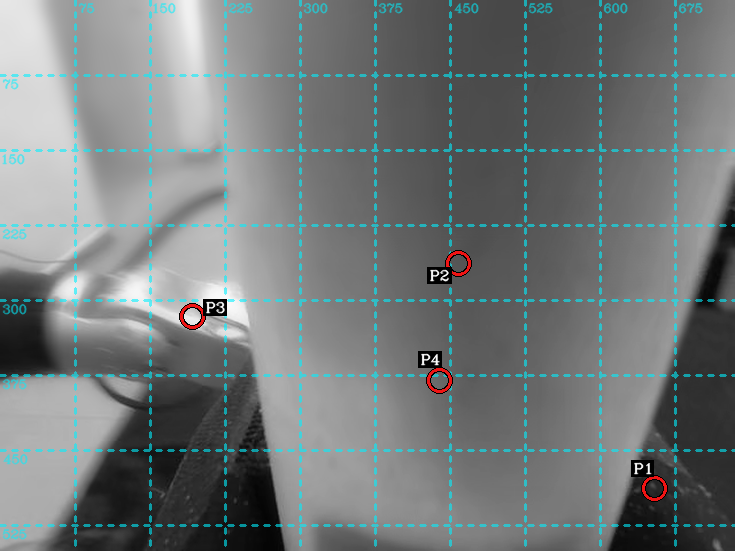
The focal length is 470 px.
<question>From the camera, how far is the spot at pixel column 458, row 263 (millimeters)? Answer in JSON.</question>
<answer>{"result_mm": 51}</answer>
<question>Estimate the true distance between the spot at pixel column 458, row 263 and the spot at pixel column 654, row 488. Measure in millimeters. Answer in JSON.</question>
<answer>{"result_mm": 47}</answer>
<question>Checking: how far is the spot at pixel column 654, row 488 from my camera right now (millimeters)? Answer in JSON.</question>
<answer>{"result_mm": 67}</answer>
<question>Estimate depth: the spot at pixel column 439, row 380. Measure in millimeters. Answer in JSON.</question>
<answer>{"result_mm": 56}</answer>
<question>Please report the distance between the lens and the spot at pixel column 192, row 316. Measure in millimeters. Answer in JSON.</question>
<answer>{"result_mm": 291}</answer>
